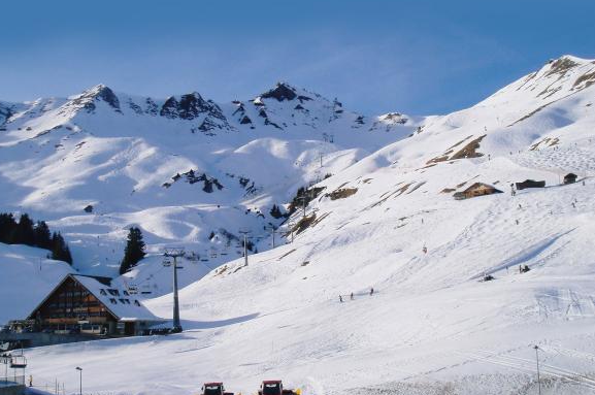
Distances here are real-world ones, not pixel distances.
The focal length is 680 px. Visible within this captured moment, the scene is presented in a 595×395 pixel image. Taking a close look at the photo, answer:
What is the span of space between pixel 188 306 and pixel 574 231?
40422mm

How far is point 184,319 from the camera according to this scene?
221 ft

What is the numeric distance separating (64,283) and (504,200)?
148 feet

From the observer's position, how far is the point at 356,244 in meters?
75.2

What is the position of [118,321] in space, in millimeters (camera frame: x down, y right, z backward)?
(11476, -16635, -63155)

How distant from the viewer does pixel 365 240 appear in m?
76.0

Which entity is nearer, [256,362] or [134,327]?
[256,362]

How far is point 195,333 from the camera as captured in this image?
54.3 metres

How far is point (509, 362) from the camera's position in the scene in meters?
27.3

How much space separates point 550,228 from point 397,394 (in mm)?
37012

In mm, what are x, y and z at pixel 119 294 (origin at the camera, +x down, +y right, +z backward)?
(9512, -17499, -66816)

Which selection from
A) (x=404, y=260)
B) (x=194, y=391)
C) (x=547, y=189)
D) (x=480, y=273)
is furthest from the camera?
(x=547, y=189)

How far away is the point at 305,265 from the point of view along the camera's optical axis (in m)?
75.3

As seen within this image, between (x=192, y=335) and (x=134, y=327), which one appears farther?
(x=134, y=327)

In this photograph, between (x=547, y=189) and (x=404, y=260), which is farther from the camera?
(x=547, y=189)

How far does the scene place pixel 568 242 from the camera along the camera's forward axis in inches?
2095

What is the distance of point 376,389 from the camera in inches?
1049

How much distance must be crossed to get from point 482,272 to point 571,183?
105 ft

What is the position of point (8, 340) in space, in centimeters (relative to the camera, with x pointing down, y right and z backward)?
(1163, -2343, -5533)

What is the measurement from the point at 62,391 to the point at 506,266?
33.0 metres

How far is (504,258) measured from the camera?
2075 inches

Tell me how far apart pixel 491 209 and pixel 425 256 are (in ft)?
42.5

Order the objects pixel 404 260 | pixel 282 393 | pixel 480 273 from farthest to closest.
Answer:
pixel 404 260
pixel 480 273
pixel 282 393
